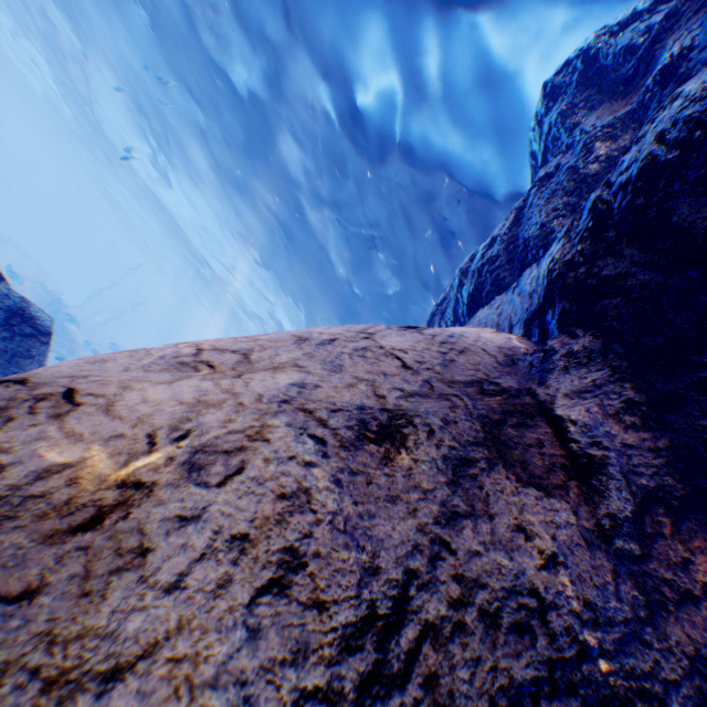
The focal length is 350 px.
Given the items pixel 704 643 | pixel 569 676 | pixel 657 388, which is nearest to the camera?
pixel 569 676

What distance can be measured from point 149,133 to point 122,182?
16347 millimetres

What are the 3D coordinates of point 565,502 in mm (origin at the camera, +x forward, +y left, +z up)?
(1731, -1036, -728)

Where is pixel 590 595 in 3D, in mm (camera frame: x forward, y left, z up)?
(1576, -1057, -1081)

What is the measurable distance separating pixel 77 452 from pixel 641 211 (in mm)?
2836

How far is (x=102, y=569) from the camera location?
859 millimetres

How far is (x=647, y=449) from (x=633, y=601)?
77 cm

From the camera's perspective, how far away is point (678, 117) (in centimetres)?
182

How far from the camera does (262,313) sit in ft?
85.9

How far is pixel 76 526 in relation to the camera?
931 mm

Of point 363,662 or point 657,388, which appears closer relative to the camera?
point 363,662

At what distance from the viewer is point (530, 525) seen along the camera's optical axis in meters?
1.60

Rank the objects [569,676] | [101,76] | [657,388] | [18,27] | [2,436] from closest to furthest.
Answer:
[2,436] → [569,676] → [657,388] → [101,76] → [18,27]

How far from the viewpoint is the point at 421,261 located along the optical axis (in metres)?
10.0

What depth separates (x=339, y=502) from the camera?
1.30 metres

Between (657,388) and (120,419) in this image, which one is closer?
(120,419)

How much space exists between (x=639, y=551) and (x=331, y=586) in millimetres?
1604

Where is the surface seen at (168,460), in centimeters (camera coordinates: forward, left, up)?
(114, 60, -35)

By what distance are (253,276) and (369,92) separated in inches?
620

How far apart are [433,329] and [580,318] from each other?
0.92 meters

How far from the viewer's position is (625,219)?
2043 millimetres

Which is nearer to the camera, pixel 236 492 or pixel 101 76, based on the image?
pixel 236 492

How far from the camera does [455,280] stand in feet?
15.4
